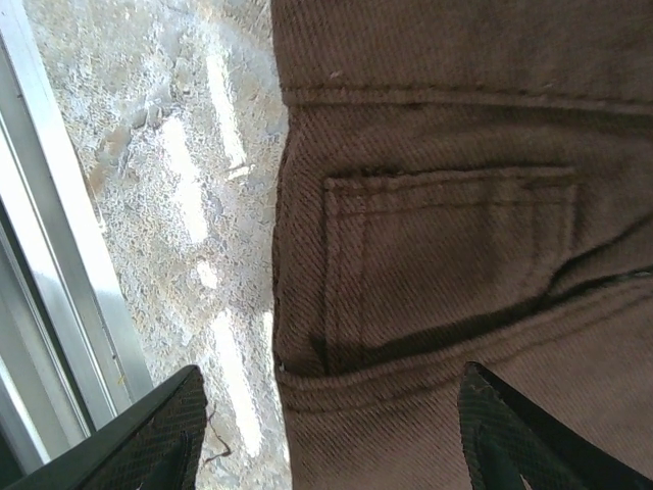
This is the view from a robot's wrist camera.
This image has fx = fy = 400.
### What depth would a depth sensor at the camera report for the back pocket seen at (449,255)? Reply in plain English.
11.0 cm, roughly.

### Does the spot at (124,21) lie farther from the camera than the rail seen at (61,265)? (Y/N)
N

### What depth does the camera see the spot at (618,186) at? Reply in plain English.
11.0 cm.

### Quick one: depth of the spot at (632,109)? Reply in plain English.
It's 10.3 cm away.

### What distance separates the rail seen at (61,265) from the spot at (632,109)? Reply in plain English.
Roughly 16.1 cm in a straight line.

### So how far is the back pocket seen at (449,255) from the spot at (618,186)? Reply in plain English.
Straight line: 5.2 cm.

